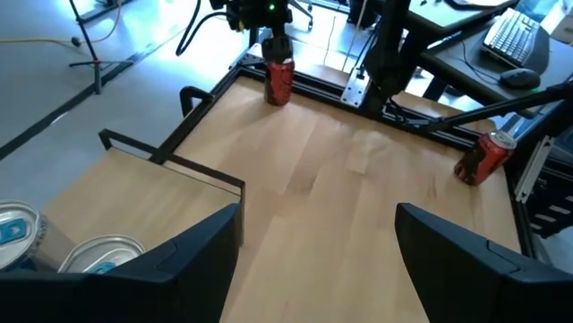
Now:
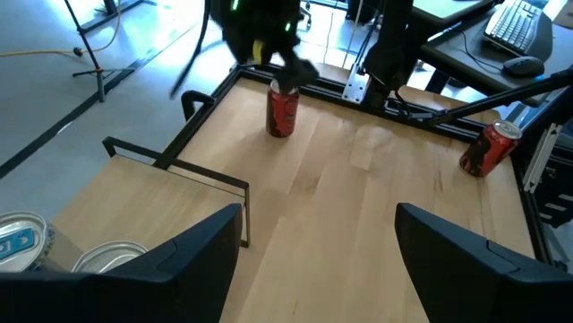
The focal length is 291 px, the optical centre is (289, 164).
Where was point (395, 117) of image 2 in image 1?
[392, 123]
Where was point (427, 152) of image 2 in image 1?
[422, 158]
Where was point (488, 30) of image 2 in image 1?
[487, 41]
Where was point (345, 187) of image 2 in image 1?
[340, 190]
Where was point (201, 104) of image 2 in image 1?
[200, 100]
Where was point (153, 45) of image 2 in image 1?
[153, 39]
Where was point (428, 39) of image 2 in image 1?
[428, 47]
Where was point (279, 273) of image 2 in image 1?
[271, 273]
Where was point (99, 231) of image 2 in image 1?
[92, 223]
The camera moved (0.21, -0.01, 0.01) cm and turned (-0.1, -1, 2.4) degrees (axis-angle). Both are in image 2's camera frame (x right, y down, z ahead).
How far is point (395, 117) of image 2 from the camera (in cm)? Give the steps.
In image 1: (392, 123)
Lens distortion: small
Corrected for the turn = (392, 123) rotated by (0.1, 1, -2.4) degrees = (396, 118)
Shift in x = 396 - 395 = 1 px, too small to triangulate
Depth by eye ≈ 73.7 cm
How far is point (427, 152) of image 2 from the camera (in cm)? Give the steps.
In image 1: (422, 158)
Lens distortion: small
Corrected for the turn = (422, 158) rotated by (0.1, 1, -2.4) degrees = (428, 152)
Shift in x = 428 - 427 = 1 px, too small to triangulate
Depth by eye ≈ 68.4 cm
